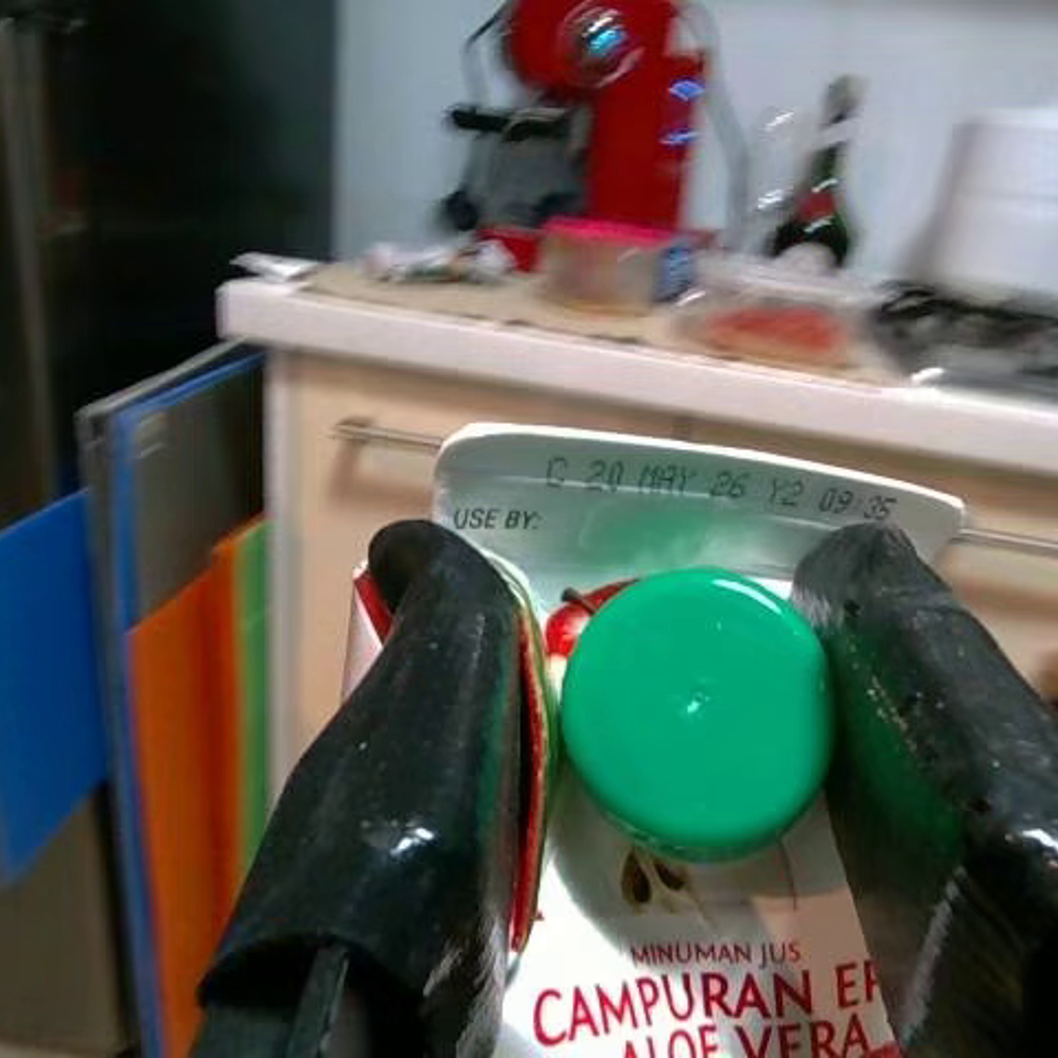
I'm about to grab the green screw cap at <693, 710>. How wide is it? (in cm) 2.6 cm
How far does the camera sit from the juice carton at <699, 664>? (in cm) 8.5 cm
what depth is the green screw cap at <693, 710> at
(in cm) 8.4 cm
Need depth of the red coffee machine at <600, 100> from the camera. (in cm) 85.9 cm
